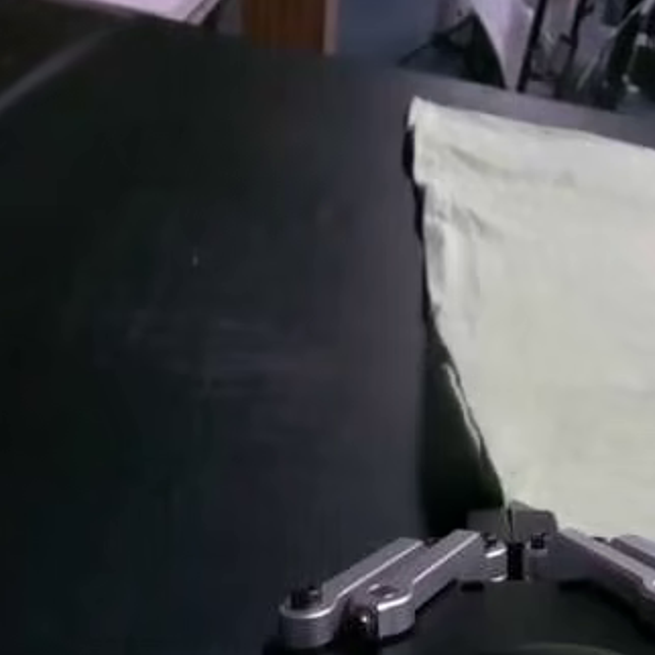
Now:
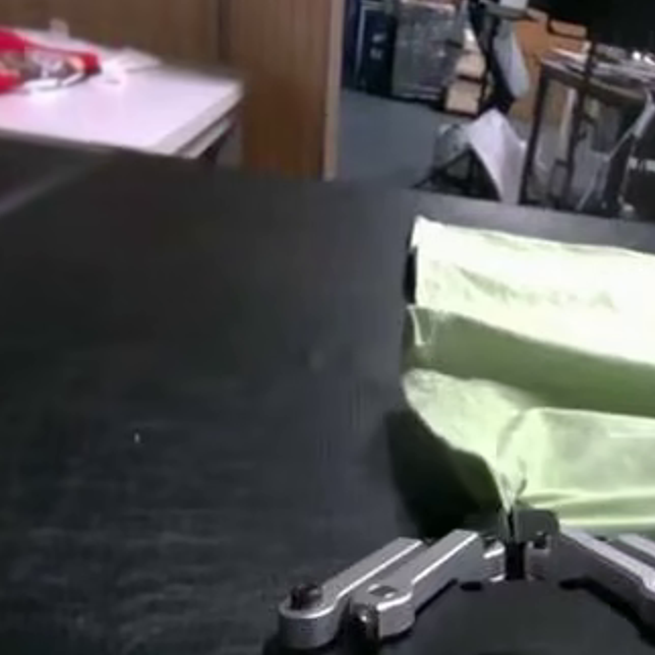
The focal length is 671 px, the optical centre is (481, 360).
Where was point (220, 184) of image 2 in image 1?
[238, 55]
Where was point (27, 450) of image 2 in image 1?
[128, 262]
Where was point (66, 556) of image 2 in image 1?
[168, 327]
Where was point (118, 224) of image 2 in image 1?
[157, 90]
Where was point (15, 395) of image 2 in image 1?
[109, 224]
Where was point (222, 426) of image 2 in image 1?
[261, 255]
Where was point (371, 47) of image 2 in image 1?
out of view
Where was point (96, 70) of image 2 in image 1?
out of view
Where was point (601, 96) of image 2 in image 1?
out of view
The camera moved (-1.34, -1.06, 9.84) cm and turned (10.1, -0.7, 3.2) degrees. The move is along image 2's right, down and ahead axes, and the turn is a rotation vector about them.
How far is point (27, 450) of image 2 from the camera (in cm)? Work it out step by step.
In image 1: (128, 262)
Lens distortion: small
Without the rotation = (128, 262) rotated by (-10.1, 0.7, -3.2) degrees = (139, 400)
Parallax in x = 139 - 27 = 112 px
Pixels from centre = 139 - 481 = -342 px
Depth = (focal length × move right - pixels from centre × move ahead) / parallax = (671 × (-1.34) - (-342) × 9.84) / 112 = (-899.14 - (-3365.28)) / 112 = 2466.14 / 112 = 22.0 cm
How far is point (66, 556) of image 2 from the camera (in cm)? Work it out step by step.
In image 1: (168, 327)
Lens distortion: small
Without the rotation = (168, 327) rotated by (-10.1, 0.7, -3.2) degrees = (177, 463)
Parallax in x = 177 - 66 = 111 px
Pixels from centre = 177 - 481 = -304 px
Depth = (focal length × move right - pixels from centre × move ahead) / parallax = (671 × (-1.34) - (-304) × 9.84) / 111 = (-899.14 - (-2991.36)) / 111 = 2092.22 / 111 = 18.8 cm
